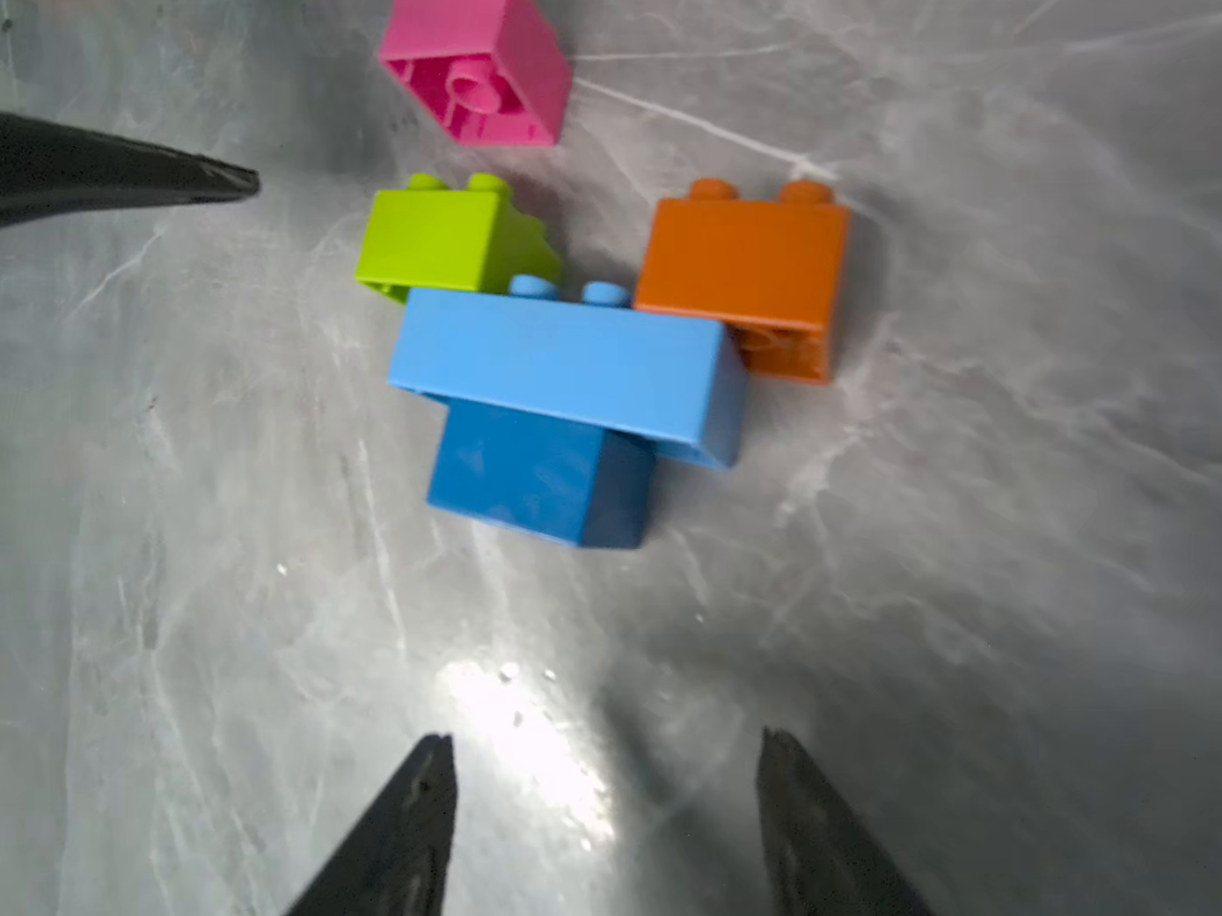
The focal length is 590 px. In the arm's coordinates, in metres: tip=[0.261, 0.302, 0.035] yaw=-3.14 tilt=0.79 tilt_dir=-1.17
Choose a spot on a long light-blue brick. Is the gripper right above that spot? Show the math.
Long light-blue brick: pixel (567, 363)
Where the gripper would land: (634, 736)
Offset right in the image ≈ 0.000 m
Offset up in the image ≈ 0.060 m
Image right, in the arm's axes = (cos(yaw), sin(yaw)) = (cos(-3.14), sin(-3.14)) = (-1.000, -0.002)
Image up, in the arm's axes = (-sin(yaw), cos(yaw)) = (0.002, -1.000)
Move = offset right * image right + offset up * image up = 0.000 * (-1.000, -0.002) + 0.060 * (0.002, -1.000) = (0.000, -0.060) m
Target = tip + move = (0.261, 0.302) + (0.000, -0.060) = (0.261, 0.242) m
Distance to move = sqrt(0.000^2 + (-0.060)^2) = 0.060 m
Lined up (within 0.02 m)? 0.060 >= 0.02, so no
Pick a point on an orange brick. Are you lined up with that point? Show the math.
Orange brick: pixel (744, 259)
Where the gripper would land: (634, 736)
Offset right in the image ≈ 0.029 m
Offset up in the image ≈ 0.073 m
Image right, in the arm's axes = (cos(yaw), sin(yaw)) = (cos(-3.14), sin(-3.14)) = (-1.000, -0.002)
Image up, in the arm's axes = (-sin(yaw), cos(yaw)) = (0.002, -1.000)
Move = offset right * image right + offset up * image up = 0.029 * (-1.000, -0.002) + 0.073 * (0.002, -1.000) = (-0.029, -0.073) m
Target = tip + move = (0.261, 0.302) + (-0.029, -0.073) = (0.232, 0.229) m
Distance to move = sqrt((-0.029)^2 + (-0.073)^2) = 0.079 m
Lined up (within 0.02 m)? 0.079 >= 0.02, so no
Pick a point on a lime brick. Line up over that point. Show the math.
Lime brick: pixel (438, 235)
Where the gripper would land: (634, 736)
Offset right in the image ≈ -0.026 m
Offset up in the image ≈ 0.087 m
Image right, in the arm's axes = (cos(yaw), sin(yaw)) = (cos(-3.14), sin(-3.14)) = (-1.000, -0.002)
Image up, in the arm's axes = (-sin(yaw), cos(yaw)) = (0.002, -1.000)
Move = offset right * image right + offset up * image up = -0.026 * (-1.000, -0.002) + 0.087 * (0.002, -1.000) = (0.026, -0.087) m
Target = tip + move = (0.261, 0.302) + (0.026, -0.087) = (0.287, 0.215) m
Distance to move = sqrt(0.026^2 + (-0.087)^2) = 0.091 m
Lined up before moving (within 0.02 m)? 0.091 >= 0.02, so no
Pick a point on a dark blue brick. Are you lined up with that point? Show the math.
Dark blue brick: pixel (540, 474)
Where the gripper would land: (634, 736)
Offset right in the image ≈ -0.005 m
Offset up in the image ≈ 0.043 m
Image right, in the arm's axes = (cos(yaw), sin(yaw)) = (cos(-3.14), sin(-3.14)) = (-1.000, -0.002)
Image up, in the arm's axes = (-sin(yaw), cos(yaw)) = (0.002, -1.000)
Move = offset right * image right + offset up * image up = -0.005 * (-1.000, -0.002) + 0.043 * (0.002, -1.000) = (0.005, -0.043) m
Target = tip + move = (0.261, 0.302) + (0.005, -0.043) = (0.266, 0.259) m
Distance to move = sqrt(0.005^2 + (-0.043)^2) = 0.043 m
Lined up (within 0.02 m)? 0.043 >= 0.02, so no
